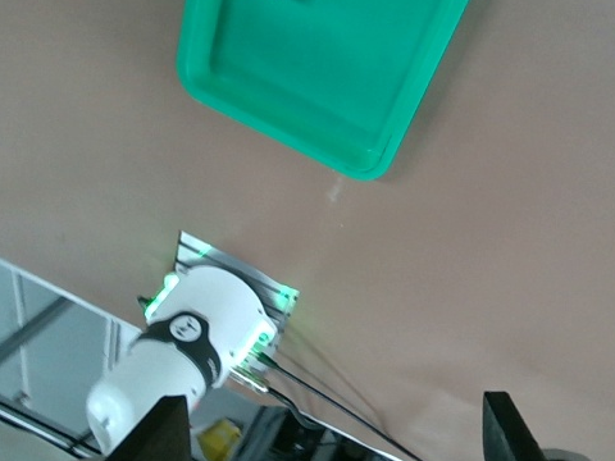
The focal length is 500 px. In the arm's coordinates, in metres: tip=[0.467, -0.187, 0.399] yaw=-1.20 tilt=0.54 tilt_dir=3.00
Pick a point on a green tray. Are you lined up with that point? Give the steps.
Green tray: at (324, 67)
Going straight down, the gripper lands at: (472, 68)
Offset right in the image ~ -0.158 m
Offset up in the image ~ -0.008 m
Image right, in the arm's axes = (cos(yaw), sin(yaw)) = (cos(-1.20), sin(-1.20)) = (0.362, -0.932)
Image up, in the arm's axes = (-sin(yaw), cos(yaw)) = (0.932, 0.362)
Move = offset right * image right + offset up * image up = -0.158 * (0.362, -0.932) + (-0.008) * (0.932, 0.362) = (-0.065, 0.144) m
New position = tip + move = (0.467, -0.187) + (-0.065, 0.144) = (0.402, -0.043) m
Distance to move = sqrt((-0.065)**2 + 0.144**2) = 0.158 m
Lined up (within 0.02 m)? 0.158 >= 0.02, so no
